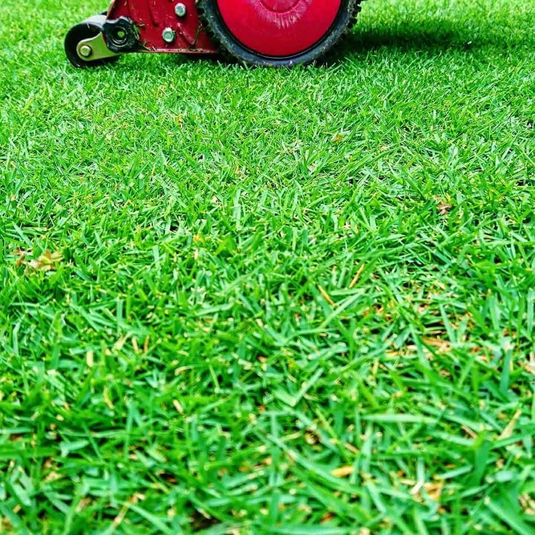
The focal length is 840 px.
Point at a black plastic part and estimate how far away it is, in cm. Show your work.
Position in the image: (82, 35)
Endpoints: (80, 68), (90, 17)
Span in pixels = √((90 - 80)² + (68 - 17)²) = 52 px
Physical span ≈ 6.3 cm
Depth = focal length · physical span / span in pixels = 840 · 6.3 / 52 = 101.8 cm
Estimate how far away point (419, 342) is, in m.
0.623
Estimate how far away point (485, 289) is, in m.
0.654
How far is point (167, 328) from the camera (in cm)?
63.4
